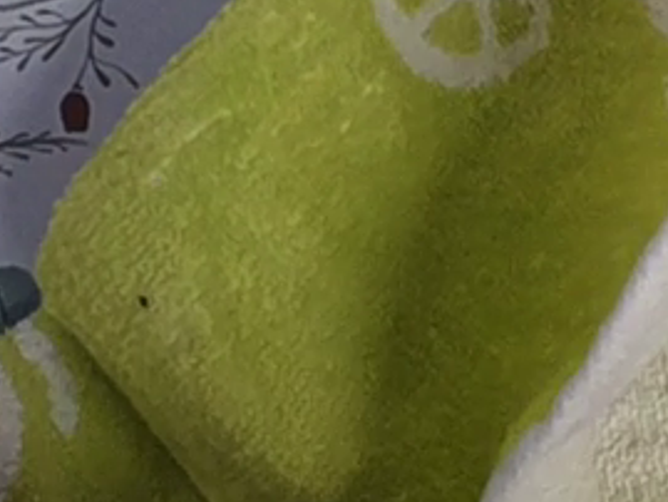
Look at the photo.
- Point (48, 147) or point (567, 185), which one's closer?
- Should be point (567, 185).
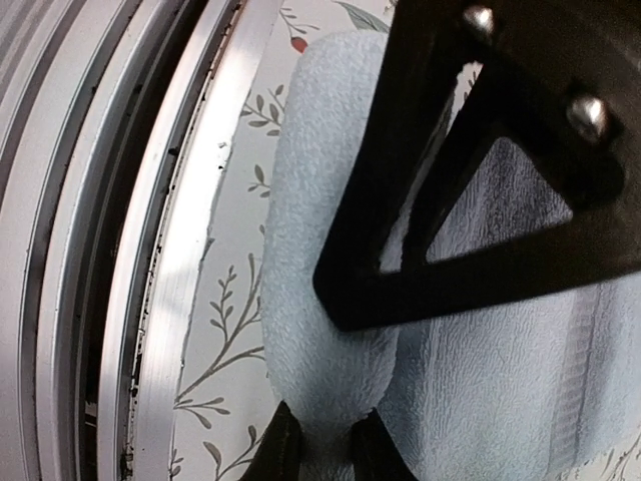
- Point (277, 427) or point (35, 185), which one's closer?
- Should be point (277, 427).
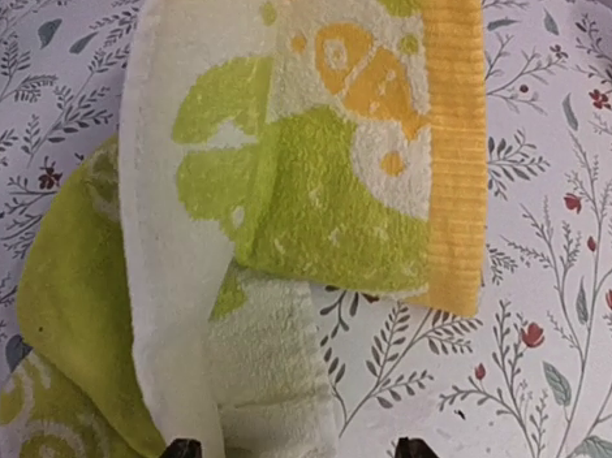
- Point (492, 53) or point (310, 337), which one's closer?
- Should be point (310, 337).
